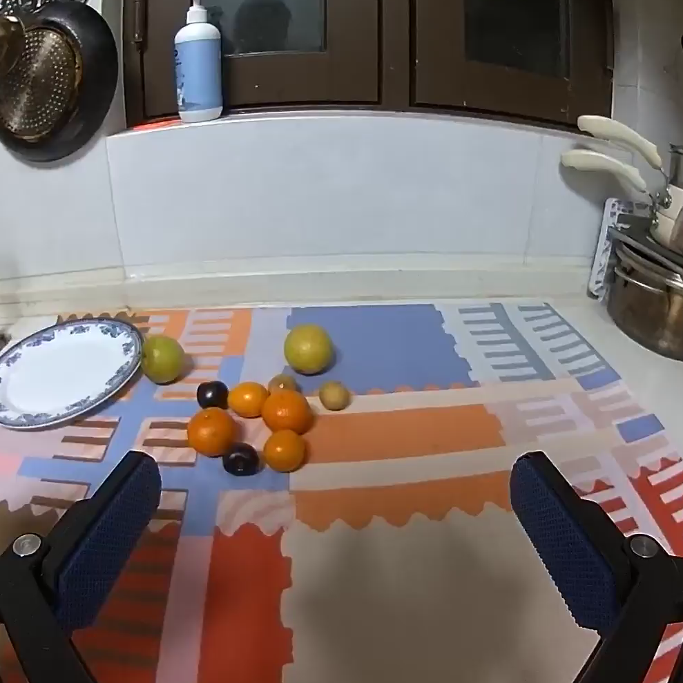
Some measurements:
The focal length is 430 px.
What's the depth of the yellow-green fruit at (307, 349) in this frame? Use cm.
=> 41.0 centimetres
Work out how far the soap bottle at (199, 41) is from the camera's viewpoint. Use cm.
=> 41.7 centimetres
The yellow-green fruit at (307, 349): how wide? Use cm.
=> 4.8 centimetres
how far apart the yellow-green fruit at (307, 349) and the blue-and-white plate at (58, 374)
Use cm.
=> 29.3 centimetres
